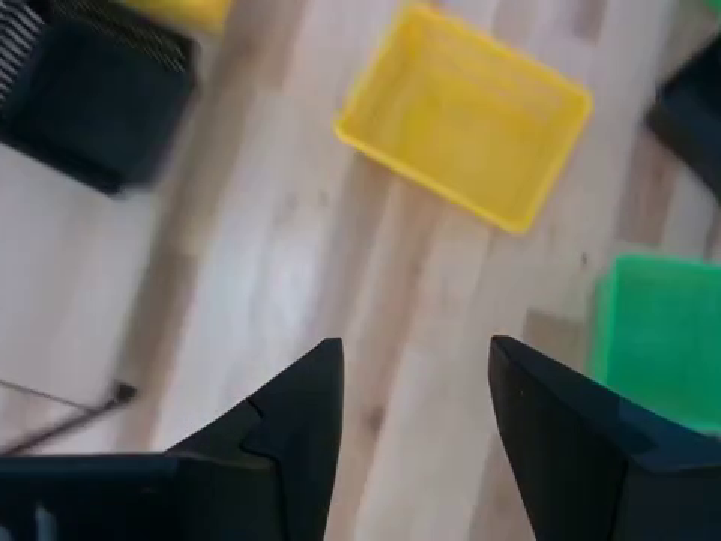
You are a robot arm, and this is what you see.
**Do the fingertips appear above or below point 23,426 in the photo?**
The fingertips appear above point 23,426 in the photo.

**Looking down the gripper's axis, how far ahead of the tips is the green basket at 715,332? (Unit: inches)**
The green basket at 715,332: 10 inches.

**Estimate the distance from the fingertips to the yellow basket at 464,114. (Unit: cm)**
Close to 33 centimeters.

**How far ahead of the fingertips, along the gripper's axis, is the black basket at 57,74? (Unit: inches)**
Approx. 12 inches.

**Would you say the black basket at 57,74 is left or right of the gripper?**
Left, as far as I can tell.

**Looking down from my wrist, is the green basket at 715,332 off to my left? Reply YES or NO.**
NO.

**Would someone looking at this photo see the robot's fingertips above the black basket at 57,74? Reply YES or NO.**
NO.

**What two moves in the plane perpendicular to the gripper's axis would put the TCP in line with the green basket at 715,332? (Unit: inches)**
Move the gripper 10 inches to the right and 5 inches down.

